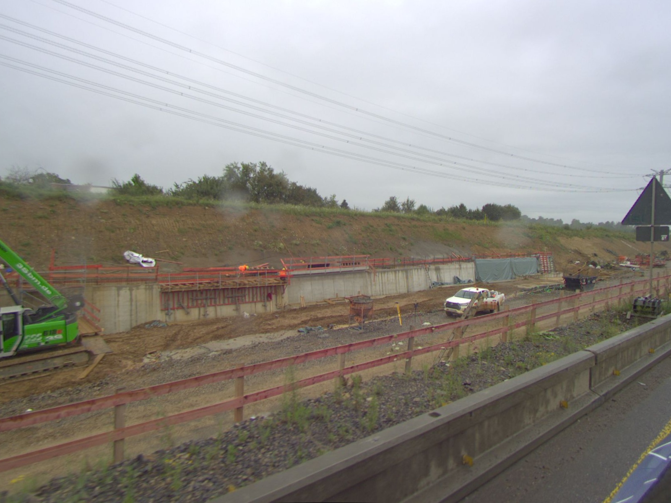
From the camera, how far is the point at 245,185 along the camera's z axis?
5966 centimetres

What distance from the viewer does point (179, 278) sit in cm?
3167

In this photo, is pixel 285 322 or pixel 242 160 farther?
pixel 242 160

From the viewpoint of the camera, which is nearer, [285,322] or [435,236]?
[285,322]

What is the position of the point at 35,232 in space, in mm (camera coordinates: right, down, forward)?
(-21715, -1330, 29654)

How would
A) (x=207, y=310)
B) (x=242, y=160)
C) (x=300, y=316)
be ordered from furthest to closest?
(x=242, y=160) → (x=207, y=310) → (x=300, y=316)

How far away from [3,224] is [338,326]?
24622 mm

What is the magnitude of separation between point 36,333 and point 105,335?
527 centimetres

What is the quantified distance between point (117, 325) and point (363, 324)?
1613 cm

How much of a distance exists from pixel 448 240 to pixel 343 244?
20.0 meters

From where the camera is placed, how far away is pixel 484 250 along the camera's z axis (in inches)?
2424

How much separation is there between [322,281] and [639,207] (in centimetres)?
2982

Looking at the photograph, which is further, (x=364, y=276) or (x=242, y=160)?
(x=242, y=160)

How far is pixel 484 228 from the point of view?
7080 cm

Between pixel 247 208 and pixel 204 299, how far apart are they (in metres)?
15.3

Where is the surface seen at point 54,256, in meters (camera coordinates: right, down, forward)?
(-19.15, 0.31, 28.04)

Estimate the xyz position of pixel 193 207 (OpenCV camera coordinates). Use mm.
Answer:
(-13705, -4114, 40000)

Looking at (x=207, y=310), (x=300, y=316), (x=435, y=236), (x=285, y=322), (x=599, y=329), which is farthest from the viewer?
(x=435, y=236)

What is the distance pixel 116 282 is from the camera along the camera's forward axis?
1108 inches

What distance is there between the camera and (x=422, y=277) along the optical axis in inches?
1867

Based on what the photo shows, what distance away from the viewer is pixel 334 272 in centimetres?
3932

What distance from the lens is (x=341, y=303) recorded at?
110 feet

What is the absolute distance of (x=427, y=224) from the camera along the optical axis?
199ft
